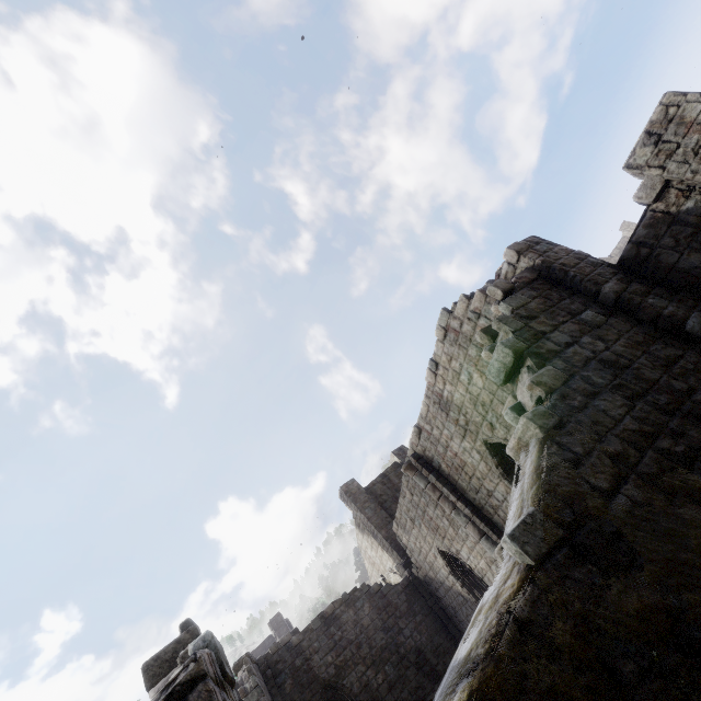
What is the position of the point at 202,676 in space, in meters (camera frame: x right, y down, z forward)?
(-1.00, 2.19, 2.36)

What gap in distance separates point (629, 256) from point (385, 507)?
69.7 ft

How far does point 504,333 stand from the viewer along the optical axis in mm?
6504

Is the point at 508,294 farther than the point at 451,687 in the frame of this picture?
Yes

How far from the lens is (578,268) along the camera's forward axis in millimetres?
7582

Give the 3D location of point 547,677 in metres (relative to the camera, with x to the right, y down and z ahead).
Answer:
(1.52, 2.52, 2.70)

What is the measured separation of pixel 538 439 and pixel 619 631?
6.81ft

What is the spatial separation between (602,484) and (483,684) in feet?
8.33

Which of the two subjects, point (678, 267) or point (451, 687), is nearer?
point (451, 687)

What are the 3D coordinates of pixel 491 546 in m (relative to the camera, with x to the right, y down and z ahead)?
(5.12, 7.12, 12.76)

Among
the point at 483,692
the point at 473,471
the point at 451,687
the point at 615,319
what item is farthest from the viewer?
the point at 473,471

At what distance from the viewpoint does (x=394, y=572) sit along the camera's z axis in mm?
23234

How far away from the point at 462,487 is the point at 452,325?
6809 mm

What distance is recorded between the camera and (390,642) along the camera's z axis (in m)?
18.3

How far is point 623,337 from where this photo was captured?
6254 mm

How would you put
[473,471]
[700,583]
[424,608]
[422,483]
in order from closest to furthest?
1. [700,583]
2. [473,471]
3. [422,483]
4. [424,608]

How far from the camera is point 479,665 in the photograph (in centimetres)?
303

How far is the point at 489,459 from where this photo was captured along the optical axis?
1184 cm

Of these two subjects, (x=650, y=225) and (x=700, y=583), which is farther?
(x=650, y=225)

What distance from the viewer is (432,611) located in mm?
19391

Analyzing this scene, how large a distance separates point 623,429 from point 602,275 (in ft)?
13.5

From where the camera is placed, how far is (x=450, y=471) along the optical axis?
545 inches

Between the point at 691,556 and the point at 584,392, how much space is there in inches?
89.6
